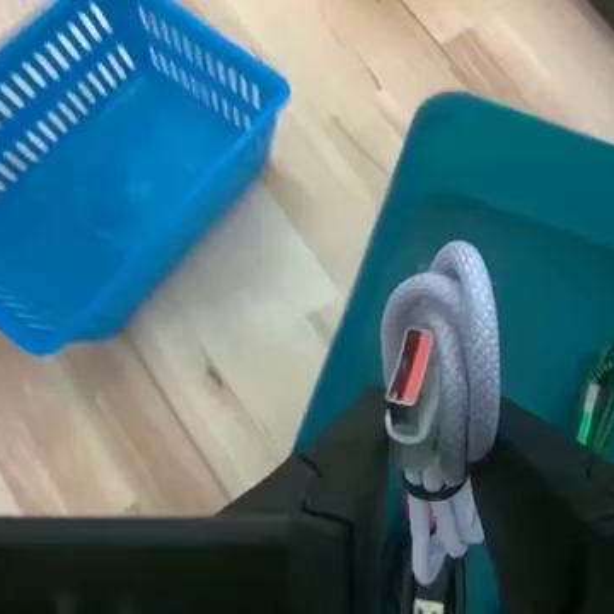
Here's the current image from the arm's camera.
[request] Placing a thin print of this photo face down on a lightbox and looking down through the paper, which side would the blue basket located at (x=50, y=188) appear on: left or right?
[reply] right
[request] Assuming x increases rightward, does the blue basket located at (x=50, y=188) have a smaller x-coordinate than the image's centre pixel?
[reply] yes
